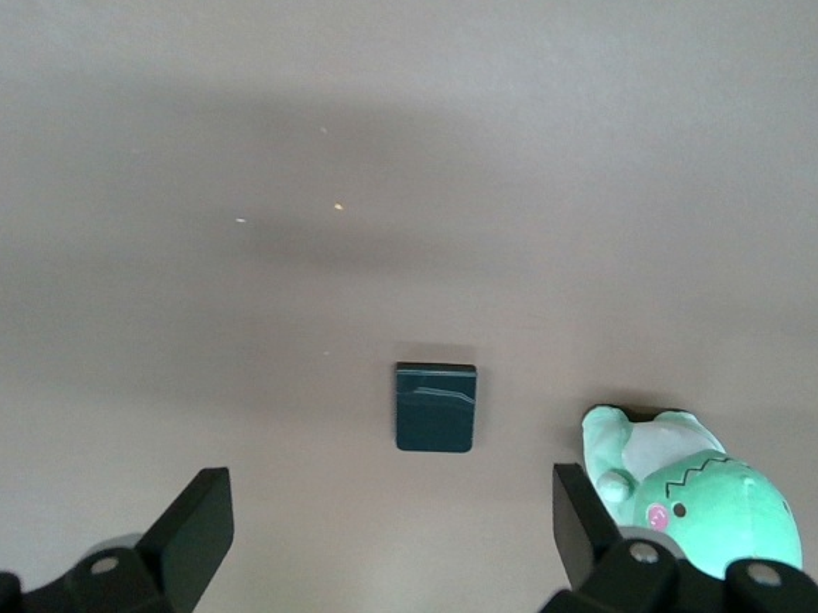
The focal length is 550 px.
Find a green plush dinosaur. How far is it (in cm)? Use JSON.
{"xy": [695, 500], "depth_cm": 34.6}
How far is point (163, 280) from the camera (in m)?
0.472
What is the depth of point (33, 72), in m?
0.422
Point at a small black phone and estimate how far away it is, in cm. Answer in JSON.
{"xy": [435, 407], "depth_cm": 49.0}
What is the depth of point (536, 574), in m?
0.559
